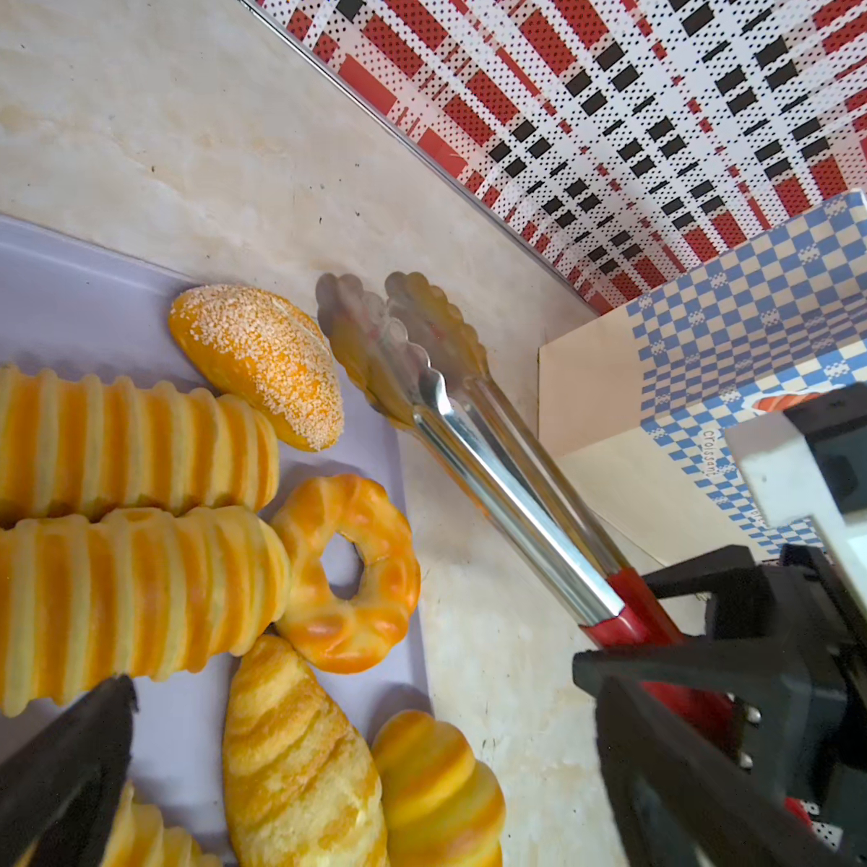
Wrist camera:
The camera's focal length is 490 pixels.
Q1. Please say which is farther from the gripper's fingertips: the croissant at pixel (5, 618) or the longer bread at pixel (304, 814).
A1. the longer bread

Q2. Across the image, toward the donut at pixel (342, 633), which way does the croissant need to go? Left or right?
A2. right

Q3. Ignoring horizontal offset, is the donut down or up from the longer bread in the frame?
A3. up

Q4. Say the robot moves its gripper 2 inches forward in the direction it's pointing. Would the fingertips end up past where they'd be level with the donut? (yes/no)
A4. no

